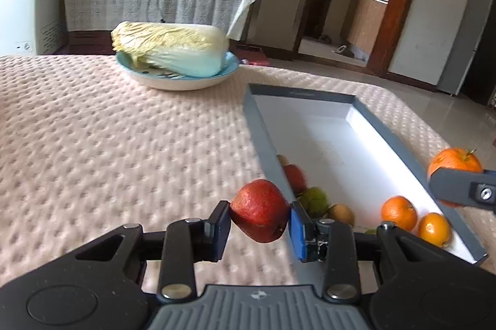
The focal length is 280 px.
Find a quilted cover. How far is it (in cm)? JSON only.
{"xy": [91, 151], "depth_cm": 25.6}
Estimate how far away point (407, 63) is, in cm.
253.1
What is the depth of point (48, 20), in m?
1.29
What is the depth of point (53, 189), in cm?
20.3
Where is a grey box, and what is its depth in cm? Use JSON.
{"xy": [388, 136], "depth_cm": 34.0}
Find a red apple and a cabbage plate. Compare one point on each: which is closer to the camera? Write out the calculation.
Red apple: pixel (259, 210), depth ≈ 14.0 cm
Cabbage plate: pixel (178, 81), depth ≈ 36.6 cm
Depths: 14.0 < 36.6
Answer: red apple
